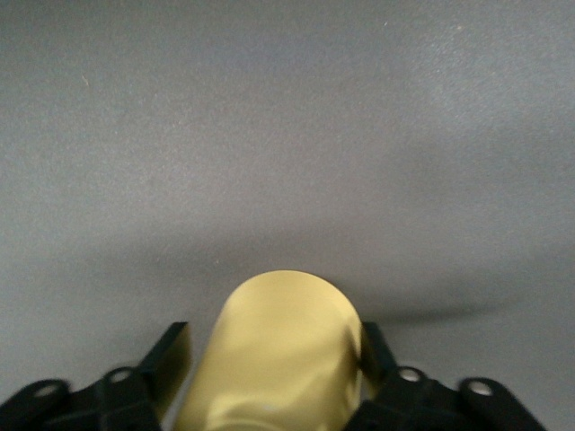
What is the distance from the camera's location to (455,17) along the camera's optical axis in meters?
0.15

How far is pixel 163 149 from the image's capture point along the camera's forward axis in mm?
171

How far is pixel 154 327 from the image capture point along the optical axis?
0.19m

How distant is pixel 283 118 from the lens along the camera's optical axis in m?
0.16

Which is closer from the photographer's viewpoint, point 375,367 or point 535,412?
point 375,367

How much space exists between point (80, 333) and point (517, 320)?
23.1cm

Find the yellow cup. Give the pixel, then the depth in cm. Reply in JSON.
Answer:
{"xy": [278, 356], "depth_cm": 11.9}

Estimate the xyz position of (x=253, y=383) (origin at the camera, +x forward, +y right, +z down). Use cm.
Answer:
(10.9, -1.1, 5.3)

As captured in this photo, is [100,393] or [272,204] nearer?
[100,393]

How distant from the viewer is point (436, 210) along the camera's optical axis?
163 mm

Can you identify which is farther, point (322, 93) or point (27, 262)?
point (27, 262)

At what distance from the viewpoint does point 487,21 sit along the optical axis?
0.15 metres

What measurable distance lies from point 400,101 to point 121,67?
133mm

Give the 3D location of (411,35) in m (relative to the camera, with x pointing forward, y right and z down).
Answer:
(0.151, 0.053, -0.080)

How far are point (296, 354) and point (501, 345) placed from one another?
11.6 centimetres

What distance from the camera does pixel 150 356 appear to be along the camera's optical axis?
12.3cm

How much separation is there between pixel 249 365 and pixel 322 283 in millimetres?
59

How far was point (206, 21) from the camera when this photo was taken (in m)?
0.16
